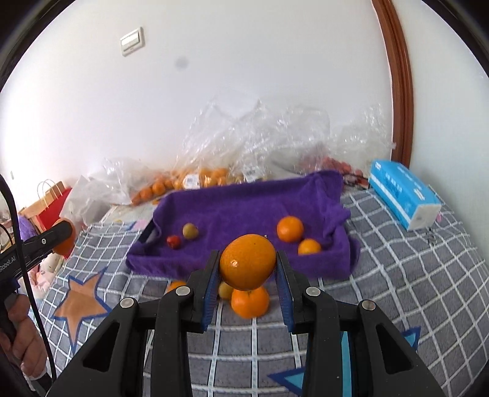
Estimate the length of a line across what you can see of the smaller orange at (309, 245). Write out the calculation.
Actual span: about 2.9 cm
Edge pixels: (297, 247), (320, 244)
Span in pixels = sqrt((320 - 297)^2 + (247 - 244)^2) = 23 px
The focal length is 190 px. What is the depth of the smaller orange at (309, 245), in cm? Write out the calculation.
Depth = focal length * actual span / span in pixels = 190 * 2.9 / 23 = 24.0 cm
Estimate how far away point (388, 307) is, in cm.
14.5
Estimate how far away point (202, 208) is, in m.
0.392
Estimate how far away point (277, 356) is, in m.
0.143
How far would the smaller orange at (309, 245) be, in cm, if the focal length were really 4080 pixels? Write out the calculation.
Depth = focal length * actual span / span in pixels = 4080 * 2.9 / 23 = 514.4 cm
